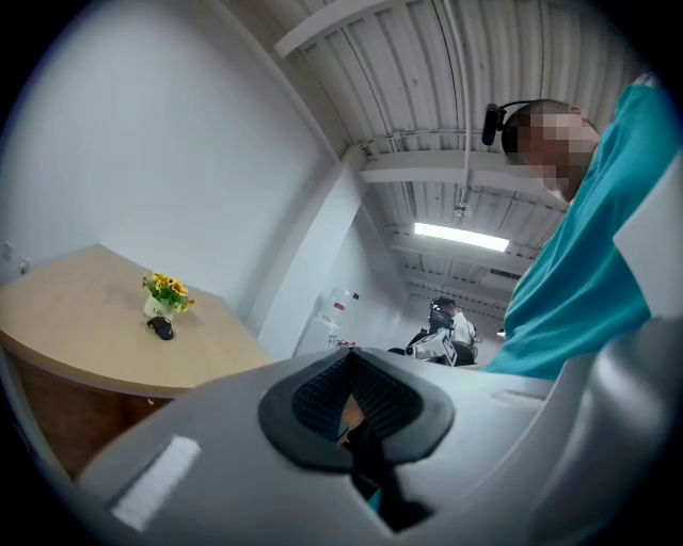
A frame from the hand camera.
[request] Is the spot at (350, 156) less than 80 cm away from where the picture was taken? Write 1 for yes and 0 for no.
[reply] 0
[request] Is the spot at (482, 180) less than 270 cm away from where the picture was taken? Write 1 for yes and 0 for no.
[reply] 1
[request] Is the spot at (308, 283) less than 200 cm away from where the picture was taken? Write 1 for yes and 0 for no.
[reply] 1
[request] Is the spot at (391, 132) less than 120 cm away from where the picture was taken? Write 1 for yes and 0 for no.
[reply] 0
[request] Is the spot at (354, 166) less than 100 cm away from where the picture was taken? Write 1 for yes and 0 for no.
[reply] 0
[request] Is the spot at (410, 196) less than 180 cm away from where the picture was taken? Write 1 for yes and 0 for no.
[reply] 0
